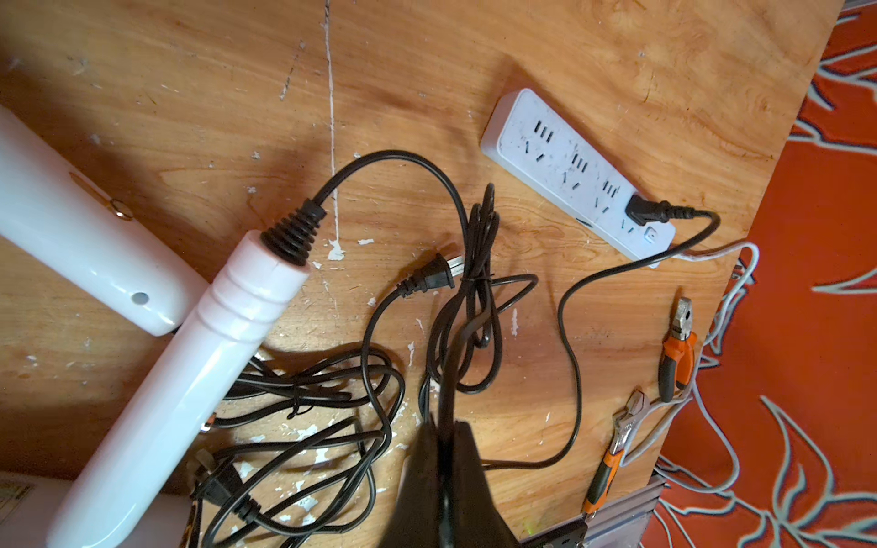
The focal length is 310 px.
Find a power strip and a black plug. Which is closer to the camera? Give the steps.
Power strip: pixel (528, 139), depth ≈ 21.1 cm
Black plug: pixel (644, 210), depth ≈ 26.0 cm
Depths: 21.1 < 26.0
Closer to the camera: power strip
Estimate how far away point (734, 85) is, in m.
0.326
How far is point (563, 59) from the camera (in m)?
0.234
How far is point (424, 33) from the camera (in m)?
0.189
